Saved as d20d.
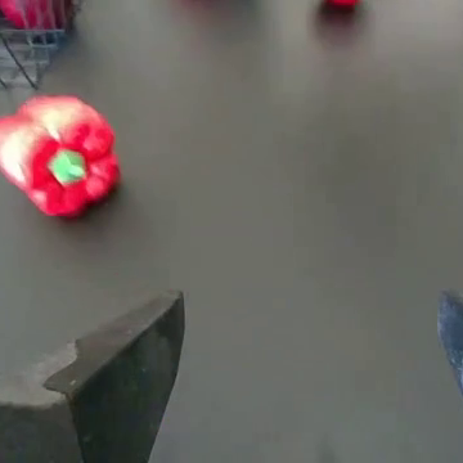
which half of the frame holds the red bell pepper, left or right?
Left
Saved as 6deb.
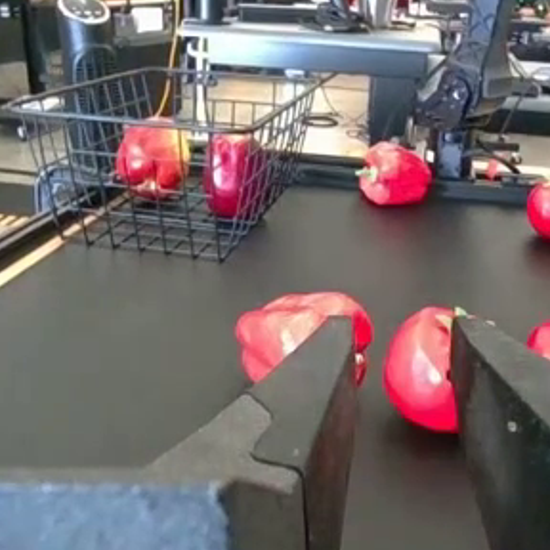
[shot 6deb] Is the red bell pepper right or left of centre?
Right
